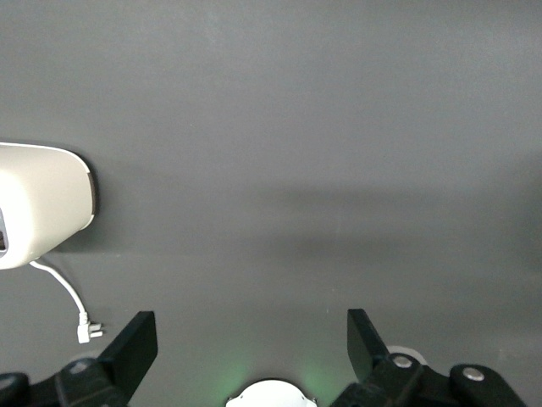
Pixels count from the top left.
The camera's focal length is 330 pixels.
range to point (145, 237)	56 cm
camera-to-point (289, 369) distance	66 cm
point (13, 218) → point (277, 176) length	35 cm
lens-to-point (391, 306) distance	62 cm
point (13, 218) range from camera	37 cm
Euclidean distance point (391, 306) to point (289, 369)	24 cm
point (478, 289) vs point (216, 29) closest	Point (216, 29)
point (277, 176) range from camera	53 cm
